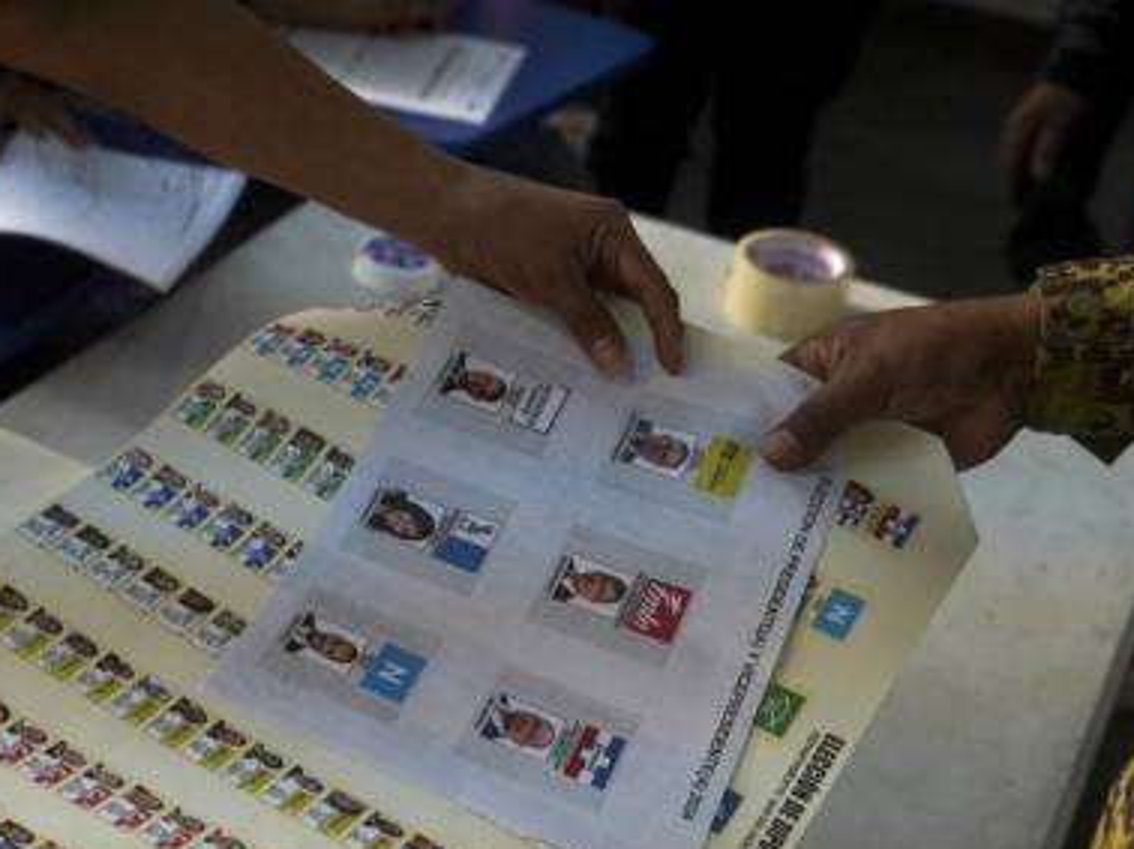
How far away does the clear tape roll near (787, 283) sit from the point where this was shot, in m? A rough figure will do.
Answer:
~1.8 m
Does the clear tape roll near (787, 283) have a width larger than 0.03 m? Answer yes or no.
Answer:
Yes
